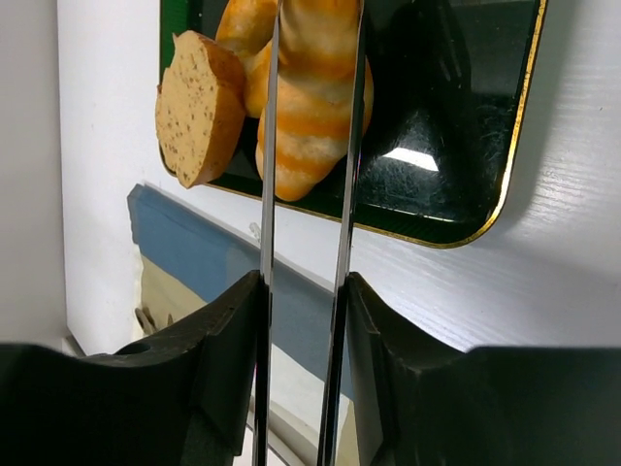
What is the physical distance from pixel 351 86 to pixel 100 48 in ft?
1.53

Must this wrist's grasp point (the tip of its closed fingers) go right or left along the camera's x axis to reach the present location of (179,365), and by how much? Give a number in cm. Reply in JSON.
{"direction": "left", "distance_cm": 1.7}

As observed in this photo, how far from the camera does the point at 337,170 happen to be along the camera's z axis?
23.6 cm

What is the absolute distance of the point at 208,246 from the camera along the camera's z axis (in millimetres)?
341

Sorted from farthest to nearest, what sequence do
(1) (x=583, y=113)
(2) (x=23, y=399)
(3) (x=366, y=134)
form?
1. (3) (x=366, y=134)
2. (1) (x=583, y=113)
3. (2) (x=23, y=399)

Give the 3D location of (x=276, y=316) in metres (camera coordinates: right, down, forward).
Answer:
(-0.033, 0.067, 0.294)

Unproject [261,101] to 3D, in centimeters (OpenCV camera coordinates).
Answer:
(-3.4, -7.6, 22.5)

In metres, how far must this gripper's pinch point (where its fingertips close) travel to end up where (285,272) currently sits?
0.14

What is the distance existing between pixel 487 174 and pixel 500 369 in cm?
16.3

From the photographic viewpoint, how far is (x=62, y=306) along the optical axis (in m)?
0.74

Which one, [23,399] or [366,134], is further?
[366,134]

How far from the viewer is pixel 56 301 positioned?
72.7cm

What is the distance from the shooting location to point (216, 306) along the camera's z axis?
10.4 cm

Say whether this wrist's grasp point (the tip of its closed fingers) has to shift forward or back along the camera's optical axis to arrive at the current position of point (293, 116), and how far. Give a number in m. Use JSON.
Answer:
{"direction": "forward", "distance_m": 0.041}

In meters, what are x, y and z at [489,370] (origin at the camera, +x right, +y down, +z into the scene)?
(0.015, 0.012, 0.032)

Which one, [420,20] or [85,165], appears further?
[85,165]

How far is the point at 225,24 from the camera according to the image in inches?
9.47

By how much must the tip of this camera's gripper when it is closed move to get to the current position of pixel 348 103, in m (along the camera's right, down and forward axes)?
(0.020, -0.081, 0.036)

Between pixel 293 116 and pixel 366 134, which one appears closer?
pixel 293 116

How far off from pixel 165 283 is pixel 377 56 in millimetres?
322

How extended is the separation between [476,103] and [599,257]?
0.09 meters

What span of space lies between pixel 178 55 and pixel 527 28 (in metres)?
0.21

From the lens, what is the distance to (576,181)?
6.28 inches

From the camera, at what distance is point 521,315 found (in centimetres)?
17.9

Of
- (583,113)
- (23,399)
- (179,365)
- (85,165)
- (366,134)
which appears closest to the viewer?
(23,399)

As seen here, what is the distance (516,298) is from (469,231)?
0.04m

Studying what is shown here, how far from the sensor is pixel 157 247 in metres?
0.41
